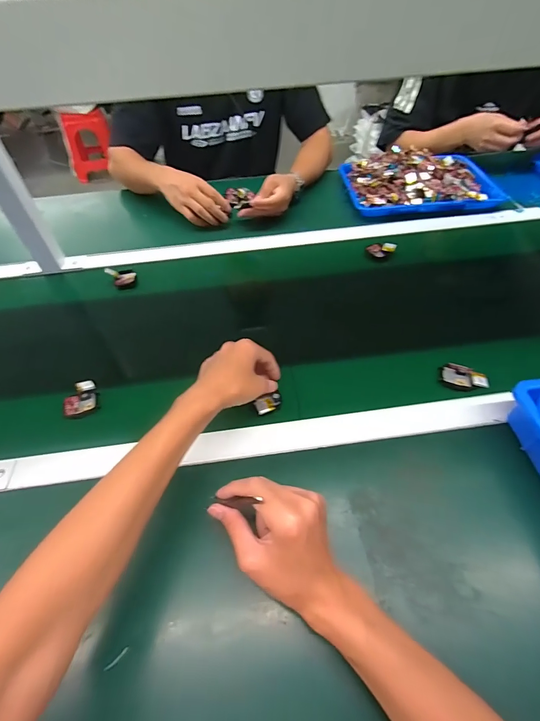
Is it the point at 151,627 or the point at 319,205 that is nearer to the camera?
the point at 151,627

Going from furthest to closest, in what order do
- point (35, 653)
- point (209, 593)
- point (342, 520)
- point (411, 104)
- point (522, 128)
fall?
1. point (411, 104)
2. point (522, 128)
3. point (209, 593)
4. point (342, 520)
5. point (35, 653)

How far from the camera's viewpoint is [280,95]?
0.85 metres

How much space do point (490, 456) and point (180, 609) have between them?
0.43 m

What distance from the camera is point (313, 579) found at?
30.1 cm

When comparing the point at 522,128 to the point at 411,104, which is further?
the point at 411,104

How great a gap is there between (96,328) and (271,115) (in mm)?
699

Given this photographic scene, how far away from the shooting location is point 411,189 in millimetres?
769

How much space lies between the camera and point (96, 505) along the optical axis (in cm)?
28.2

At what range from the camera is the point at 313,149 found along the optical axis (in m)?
0.87

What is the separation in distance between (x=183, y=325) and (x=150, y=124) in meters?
0.54

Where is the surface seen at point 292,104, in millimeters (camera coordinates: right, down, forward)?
(58, -651, 892)

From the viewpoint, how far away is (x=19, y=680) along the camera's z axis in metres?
0.21

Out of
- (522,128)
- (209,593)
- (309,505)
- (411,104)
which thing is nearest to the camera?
(309,505)

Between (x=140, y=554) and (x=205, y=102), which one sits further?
(x=205, y=102)

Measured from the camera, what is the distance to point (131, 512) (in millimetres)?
293

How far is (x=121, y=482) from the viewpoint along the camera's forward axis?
0.30 m

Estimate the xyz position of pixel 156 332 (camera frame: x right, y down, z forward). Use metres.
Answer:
(-0.339, -0.083, 1.046)

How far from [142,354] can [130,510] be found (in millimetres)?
793

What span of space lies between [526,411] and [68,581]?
1.557ft

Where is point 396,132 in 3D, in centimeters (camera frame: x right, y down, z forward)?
(36.2, -65.3, 100.5)

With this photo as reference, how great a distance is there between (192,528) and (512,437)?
1.401 feet

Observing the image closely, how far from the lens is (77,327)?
83.4cm
